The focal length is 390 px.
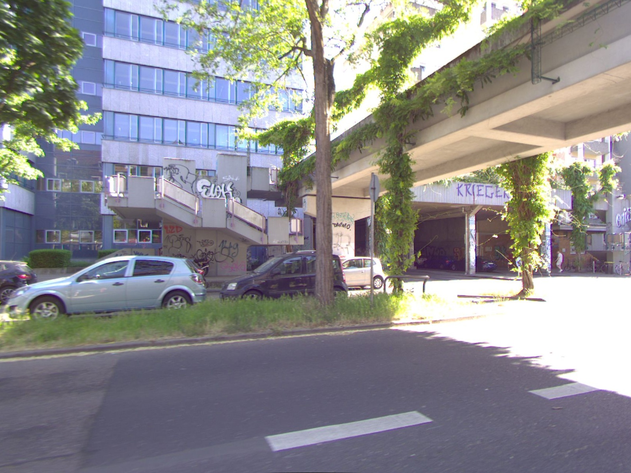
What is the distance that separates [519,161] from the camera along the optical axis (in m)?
13.2

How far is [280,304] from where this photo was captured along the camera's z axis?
797 cm

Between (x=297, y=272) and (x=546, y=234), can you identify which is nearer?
(x=297, y=272)

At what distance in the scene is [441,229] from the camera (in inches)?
1673

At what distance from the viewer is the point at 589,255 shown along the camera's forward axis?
37191 mm

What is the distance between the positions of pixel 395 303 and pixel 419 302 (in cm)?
87

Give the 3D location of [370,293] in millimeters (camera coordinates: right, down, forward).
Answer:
(1261, 1242, 8824)

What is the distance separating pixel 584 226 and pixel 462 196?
13.0 meters

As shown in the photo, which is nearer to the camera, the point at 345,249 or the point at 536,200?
the point at 536,200

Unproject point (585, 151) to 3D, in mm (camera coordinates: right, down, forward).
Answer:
(30803, -9374, 44386)

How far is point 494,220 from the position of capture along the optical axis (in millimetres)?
39210

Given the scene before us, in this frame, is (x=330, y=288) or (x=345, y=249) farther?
(x=345, y=249)

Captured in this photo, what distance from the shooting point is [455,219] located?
133ft

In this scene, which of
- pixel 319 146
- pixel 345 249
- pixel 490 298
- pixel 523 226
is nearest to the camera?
pixel 319 146

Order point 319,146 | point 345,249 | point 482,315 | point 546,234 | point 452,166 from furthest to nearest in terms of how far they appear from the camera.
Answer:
point 546,234 > point 345,249 > point 452,166 > point 482,315 > point 319,146

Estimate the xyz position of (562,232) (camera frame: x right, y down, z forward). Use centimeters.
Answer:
(2313, -37, 3625)

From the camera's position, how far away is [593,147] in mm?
42965

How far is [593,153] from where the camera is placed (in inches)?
1755

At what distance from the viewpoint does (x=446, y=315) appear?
28.7 ft

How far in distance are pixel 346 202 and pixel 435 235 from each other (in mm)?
24136

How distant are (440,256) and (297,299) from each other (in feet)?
111

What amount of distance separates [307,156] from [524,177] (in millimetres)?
10112

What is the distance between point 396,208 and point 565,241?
3267cm
